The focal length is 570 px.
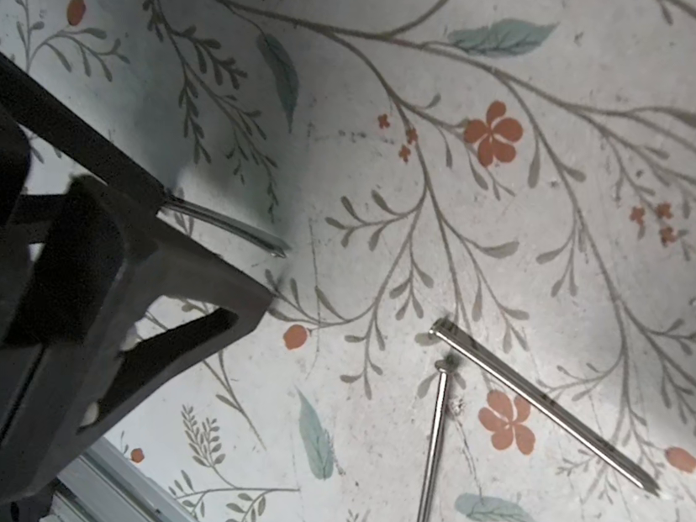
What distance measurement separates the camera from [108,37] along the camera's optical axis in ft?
0.772

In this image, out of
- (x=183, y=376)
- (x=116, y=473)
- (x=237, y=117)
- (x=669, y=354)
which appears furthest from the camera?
(x=116, y=473)

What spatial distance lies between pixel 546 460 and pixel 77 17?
215mm

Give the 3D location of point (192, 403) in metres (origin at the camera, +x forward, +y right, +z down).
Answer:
(0.234, -0.056, 0.052)

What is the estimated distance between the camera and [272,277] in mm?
203

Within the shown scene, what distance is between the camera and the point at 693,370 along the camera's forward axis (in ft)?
0.397

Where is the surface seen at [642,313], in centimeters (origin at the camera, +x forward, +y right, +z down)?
(12.8, 7.3, 1.1)

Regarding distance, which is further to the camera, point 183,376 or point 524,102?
point 183,376

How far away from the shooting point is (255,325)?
19.3 centimetres

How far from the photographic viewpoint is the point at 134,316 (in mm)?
139

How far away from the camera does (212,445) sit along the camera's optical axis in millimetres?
231

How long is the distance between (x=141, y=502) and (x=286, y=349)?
0.113 metres

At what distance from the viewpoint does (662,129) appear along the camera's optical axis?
0.404 feet

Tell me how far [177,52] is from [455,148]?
0.105 meters

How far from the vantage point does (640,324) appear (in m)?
0.129

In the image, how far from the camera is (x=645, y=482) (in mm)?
130

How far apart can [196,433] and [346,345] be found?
0.083 metres

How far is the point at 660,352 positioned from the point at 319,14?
130mm

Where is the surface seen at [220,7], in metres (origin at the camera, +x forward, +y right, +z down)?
(0.203, -0.035, -0.071)

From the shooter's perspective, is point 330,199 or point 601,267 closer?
point 601,267

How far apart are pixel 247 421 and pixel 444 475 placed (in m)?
0.081

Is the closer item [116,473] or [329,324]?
[329,324]

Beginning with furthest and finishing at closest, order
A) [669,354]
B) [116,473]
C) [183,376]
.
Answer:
1. [116,473]
2. [183,376]
3. [669,354]
